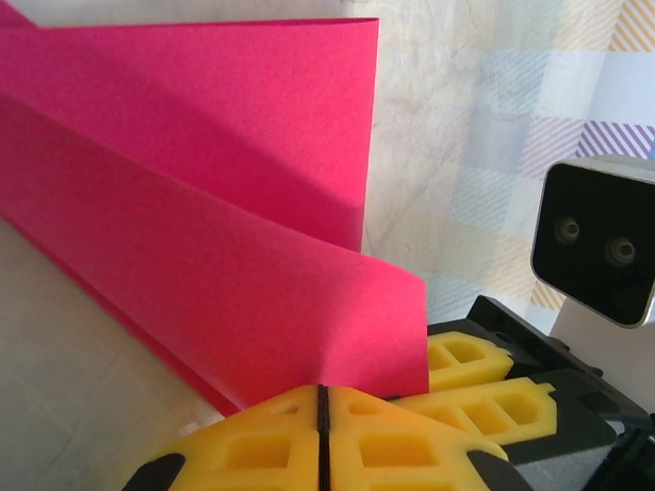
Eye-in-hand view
Could you estimate how far point column 89, row 358 is from the camera? Tell me briefly.
It's 2.4in away.
Point column 642, row 202 — depth? Tell me briefly.
4.3in, roughly.
Depth to point column 222, row 407, please. Tell me briefly.
Close to 3.4in.
Between point column 263, row 280 and point column 598, row 84, which is nearer the lens? Tell me briefly.
Should be point column 263, row 280.
